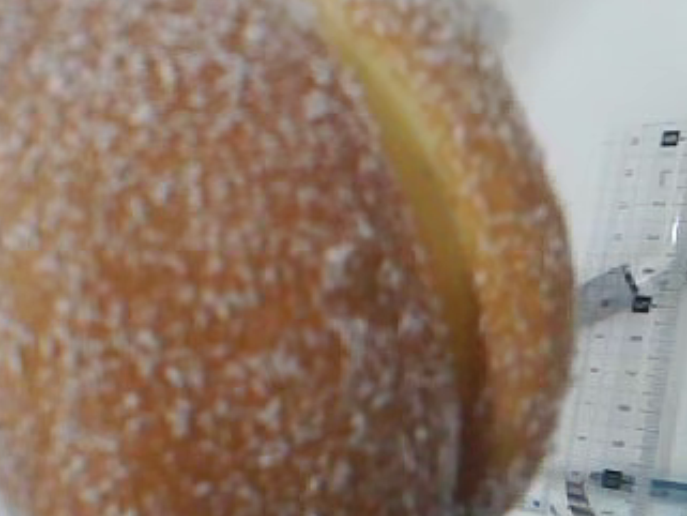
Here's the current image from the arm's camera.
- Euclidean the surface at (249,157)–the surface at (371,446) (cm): 2.3
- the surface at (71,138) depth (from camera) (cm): 7.8
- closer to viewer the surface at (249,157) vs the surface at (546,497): surface at (249,157)
